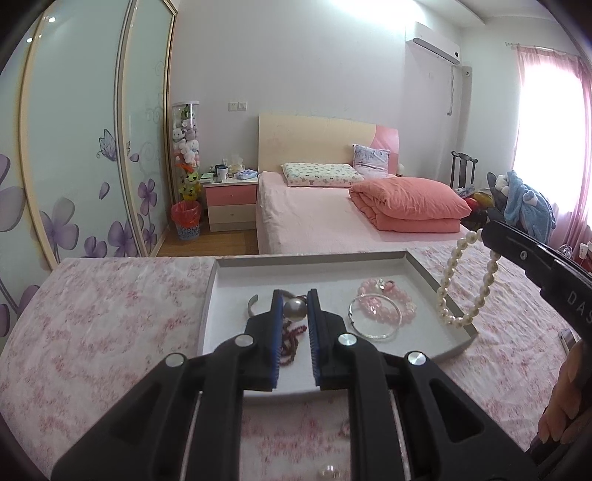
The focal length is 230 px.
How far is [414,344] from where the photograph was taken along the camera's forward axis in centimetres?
23.6

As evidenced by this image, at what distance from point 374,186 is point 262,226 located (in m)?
0.726

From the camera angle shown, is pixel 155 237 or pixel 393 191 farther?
pixel 155 237

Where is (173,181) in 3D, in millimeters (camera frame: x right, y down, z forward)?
(-1186, -581, 1935)

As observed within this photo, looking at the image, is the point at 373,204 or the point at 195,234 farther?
the point at 195,234

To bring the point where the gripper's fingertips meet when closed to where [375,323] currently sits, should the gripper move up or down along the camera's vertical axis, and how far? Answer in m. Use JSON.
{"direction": "down", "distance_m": 0.073}

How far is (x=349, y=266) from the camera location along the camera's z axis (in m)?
0.359

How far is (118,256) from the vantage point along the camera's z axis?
106.7cm

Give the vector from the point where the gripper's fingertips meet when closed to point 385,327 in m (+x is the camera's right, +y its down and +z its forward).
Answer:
(0.117, 0.077, 0.134)

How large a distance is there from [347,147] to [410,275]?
6.625 ft

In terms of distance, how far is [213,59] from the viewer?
1.485 metres

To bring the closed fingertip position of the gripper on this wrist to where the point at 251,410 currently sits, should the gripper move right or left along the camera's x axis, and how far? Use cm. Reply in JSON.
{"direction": "left", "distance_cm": 4.1}

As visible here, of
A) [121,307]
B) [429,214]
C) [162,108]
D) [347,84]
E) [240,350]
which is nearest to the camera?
[240,350]

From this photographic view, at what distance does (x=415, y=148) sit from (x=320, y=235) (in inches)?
81.25

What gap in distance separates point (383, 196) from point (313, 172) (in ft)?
2.630

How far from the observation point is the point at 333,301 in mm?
307

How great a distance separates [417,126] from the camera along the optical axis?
7.071ft

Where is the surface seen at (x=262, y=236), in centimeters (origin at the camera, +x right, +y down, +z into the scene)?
(-19.7, -2.8, 137.8)

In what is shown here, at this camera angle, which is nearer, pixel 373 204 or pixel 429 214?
pixel 429 214

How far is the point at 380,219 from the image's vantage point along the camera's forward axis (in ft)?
3.946

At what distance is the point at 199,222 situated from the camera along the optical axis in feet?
6.507

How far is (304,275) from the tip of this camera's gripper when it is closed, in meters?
0.216

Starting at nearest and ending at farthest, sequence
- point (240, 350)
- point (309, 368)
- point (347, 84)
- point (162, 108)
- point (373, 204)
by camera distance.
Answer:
point (240, 350) < point (309, 368) < point (373, 204) < point (162, 108) < point (347, 84)

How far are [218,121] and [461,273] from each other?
2.138 meters

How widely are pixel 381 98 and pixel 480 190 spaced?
1.427 m

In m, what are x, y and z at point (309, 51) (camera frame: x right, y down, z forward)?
(0.136, -1.810, 1.603)

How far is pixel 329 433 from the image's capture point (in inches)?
5.88
